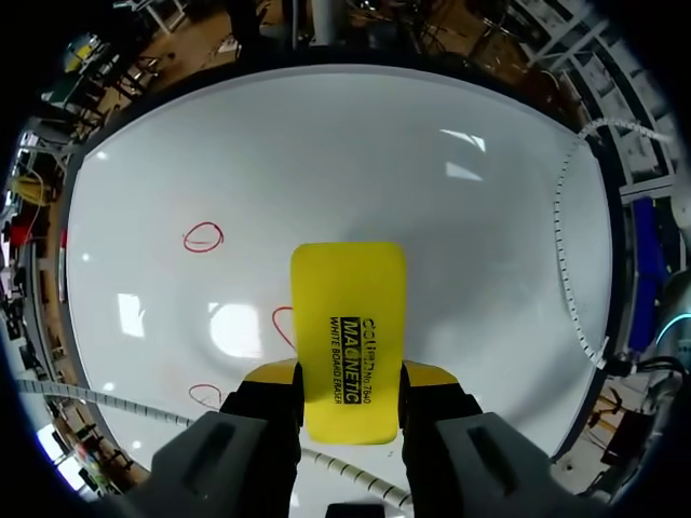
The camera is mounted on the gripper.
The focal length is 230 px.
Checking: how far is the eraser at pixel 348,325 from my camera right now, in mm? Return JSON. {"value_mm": 87}
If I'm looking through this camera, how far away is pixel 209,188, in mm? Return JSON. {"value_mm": 152}
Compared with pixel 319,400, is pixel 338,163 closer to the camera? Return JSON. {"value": false}
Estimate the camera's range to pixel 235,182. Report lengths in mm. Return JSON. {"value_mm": 153}
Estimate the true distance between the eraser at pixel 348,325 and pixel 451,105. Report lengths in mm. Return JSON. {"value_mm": 207}
